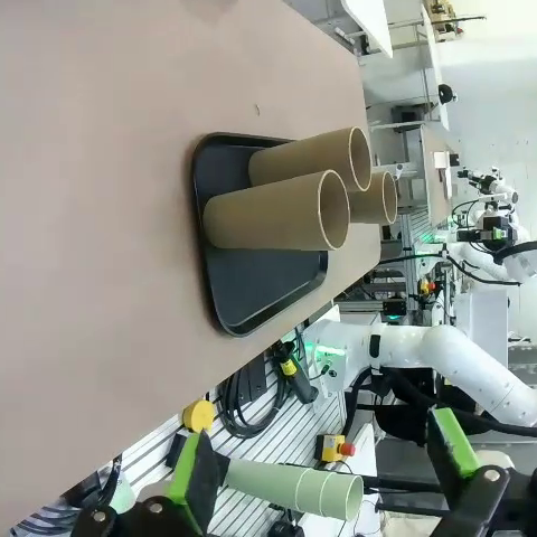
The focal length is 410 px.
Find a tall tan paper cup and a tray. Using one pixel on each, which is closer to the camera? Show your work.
Tall tan paper cup: at (341, 150), depth ≈ 48.1 cm
Tray: at (252, 284), depth ≈ 55.5 cm
Depths: 48.1 < 55.5
Answer: tall tan paper cup
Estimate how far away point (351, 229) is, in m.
0.91
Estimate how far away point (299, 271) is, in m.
0.68
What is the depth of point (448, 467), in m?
0.11
